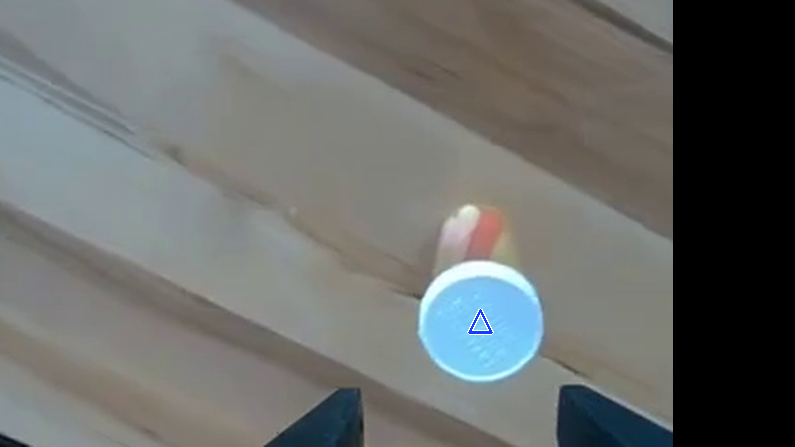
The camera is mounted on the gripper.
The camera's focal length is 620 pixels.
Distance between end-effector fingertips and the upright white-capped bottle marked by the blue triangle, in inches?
0.9 in.
